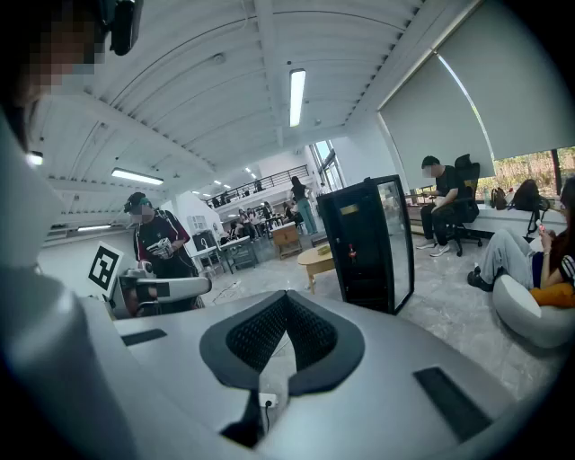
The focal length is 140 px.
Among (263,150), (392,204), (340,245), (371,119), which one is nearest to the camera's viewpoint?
(392,204)

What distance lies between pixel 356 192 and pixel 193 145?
2.881m

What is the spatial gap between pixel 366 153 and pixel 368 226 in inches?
117.01

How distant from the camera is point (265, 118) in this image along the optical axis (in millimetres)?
2124

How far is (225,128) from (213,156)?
3.218 ft

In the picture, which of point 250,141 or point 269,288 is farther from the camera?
point 250,141

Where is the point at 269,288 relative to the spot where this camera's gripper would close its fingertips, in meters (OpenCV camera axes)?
(-0.292, 0.909, 1.870)

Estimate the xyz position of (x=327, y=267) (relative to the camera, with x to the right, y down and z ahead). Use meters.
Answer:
(0.396, 0.416, 1.325)

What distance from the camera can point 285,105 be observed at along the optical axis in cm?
191.2

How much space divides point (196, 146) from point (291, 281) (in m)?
3.044

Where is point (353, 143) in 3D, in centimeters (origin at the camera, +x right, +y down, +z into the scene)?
(171.8, -219.8, 307.6)

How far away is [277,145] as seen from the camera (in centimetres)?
311.0

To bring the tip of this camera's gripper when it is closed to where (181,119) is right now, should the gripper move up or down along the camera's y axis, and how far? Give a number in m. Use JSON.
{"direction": "up", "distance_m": 1.608}

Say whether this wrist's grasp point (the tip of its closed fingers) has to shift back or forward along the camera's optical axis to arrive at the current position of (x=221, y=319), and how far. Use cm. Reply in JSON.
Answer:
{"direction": "back", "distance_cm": 4.5}

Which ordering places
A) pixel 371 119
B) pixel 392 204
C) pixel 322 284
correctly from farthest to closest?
pixel 371 119, pixel 322 284, pixel 392 204

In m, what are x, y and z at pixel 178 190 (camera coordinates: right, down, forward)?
(-3.183, -1.026, 3.244)

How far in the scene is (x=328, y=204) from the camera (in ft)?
3.063

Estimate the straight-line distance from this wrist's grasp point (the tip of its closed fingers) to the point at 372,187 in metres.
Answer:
0.820

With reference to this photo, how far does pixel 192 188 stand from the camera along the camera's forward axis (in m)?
3.294

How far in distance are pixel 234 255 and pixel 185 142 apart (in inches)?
109.21

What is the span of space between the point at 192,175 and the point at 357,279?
420.1 cm

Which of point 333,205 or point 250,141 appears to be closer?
point 333,205

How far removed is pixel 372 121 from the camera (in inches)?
84.12

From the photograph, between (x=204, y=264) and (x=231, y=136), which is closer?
(x=231, y=136)

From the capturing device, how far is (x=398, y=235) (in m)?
0.813

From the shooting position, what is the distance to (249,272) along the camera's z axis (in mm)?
2937

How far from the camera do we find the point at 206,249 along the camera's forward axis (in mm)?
3402
